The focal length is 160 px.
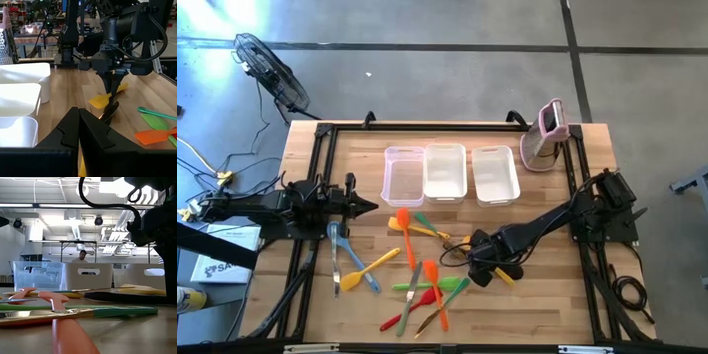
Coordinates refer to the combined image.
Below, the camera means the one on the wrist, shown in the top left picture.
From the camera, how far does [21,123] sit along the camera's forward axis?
0.255 meters

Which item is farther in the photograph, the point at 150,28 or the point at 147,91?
the point at 147,91

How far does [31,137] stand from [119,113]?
0.220 metres

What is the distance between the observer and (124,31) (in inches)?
14.61

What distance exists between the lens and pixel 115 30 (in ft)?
1.286

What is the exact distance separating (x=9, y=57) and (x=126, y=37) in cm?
43.7

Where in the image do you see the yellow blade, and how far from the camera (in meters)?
(103, 100), 0.445 meters

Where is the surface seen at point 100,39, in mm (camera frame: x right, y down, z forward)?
(122, -534, 1767)

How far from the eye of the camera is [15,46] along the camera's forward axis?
24.15 inches

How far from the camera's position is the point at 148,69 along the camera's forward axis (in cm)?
38.6

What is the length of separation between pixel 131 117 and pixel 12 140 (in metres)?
0.267

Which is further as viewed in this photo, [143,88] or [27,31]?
[27,31]

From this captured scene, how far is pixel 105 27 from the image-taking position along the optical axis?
41.1 centimetres

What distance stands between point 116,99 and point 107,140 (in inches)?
16.29

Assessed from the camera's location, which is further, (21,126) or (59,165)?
(21,126)

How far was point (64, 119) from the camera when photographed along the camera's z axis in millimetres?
85

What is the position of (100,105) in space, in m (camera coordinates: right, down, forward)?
(0.028, 0.044, 0.424)

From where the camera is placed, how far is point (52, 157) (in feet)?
0.110
